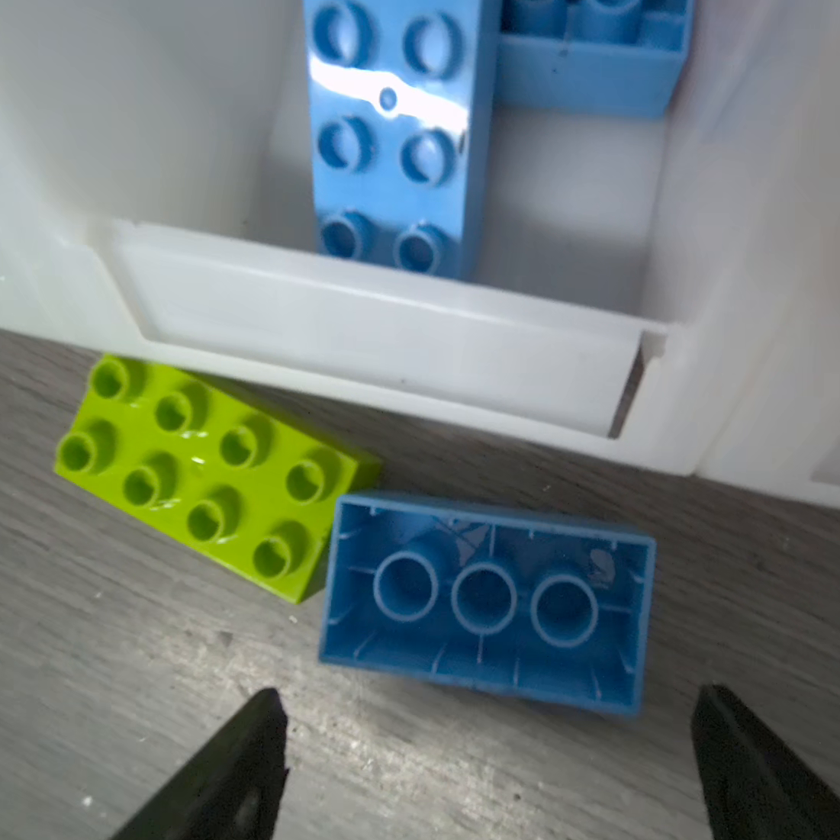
### If the green brick at column 178, row 448 had been mistakenly moved to exactly where the blue lego at column 483, row 598 is, which way would it need to go back in the image, right or left? Format: JSON
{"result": "left"}

### To get the green brick at column 178, row 448 out of the picture by the longest sideways route, do I slide it right or left? Format: JSON
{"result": "right"}

